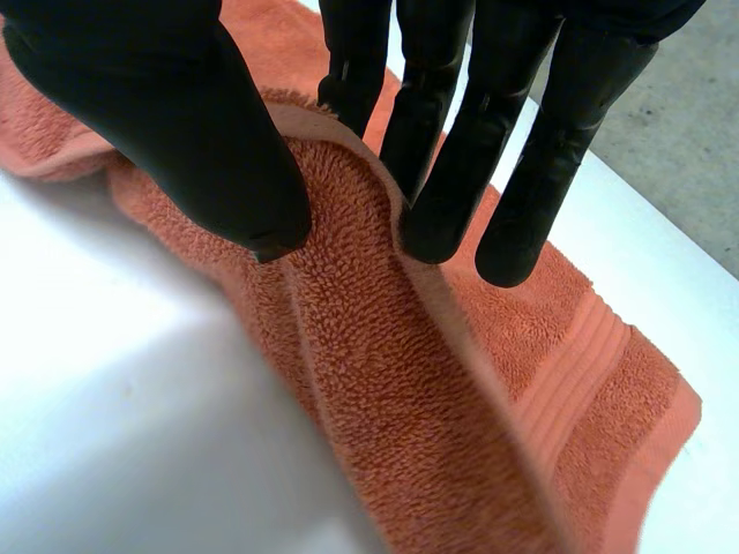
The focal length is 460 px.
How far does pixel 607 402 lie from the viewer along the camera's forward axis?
0.736 ft

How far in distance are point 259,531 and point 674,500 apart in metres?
0.225

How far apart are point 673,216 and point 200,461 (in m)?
0.643

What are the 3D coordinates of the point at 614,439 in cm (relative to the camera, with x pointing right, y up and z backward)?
(11.9, -7.9, -21.5)

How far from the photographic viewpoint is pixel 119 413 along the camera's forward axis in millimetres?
149

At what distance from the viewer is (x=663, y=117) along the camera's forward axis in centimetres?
56.3

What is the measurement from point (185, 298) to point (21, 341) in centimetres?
5.5

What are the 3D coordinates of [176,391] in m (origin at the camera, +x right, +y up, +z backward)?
(-0.067, -0.042, -0.161)

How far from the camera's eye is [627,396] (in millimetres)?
225

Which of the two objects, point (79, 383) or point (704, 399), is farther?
point (704, 399)

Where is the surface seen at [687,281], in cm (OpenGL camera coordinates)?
(33.3, -0.8, -46.7)

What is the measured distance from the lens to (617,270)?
1.304ft

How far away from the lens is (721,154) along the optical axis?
536 mm

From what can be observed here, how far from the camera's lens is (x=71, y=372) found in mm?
150

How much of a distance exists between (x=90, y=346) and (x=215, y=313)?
0.147ft

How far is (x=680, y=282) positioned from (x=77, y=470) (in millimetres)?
517

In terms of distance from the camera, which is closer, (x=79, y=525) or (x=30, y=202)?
(x=79, y=525)

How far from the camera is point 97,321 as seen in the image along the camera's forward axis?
16.3cm

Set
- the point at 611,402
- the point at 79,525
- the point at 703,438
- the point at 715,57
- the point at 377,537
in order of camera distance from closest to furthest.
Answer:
1. the point at 79,525
2. the point at 377,537
3. the point at 611,402
4. the point at 703,438
5. the point at 715,57

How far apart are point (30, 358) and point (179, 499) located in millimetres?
67

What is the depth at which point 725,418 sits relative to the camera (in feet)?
1.046

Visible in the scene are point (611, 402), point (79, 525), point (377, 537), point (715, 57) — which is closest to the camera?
point (79, 525)

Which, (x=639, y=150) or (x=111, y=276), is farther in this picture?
(x=639, y=150)
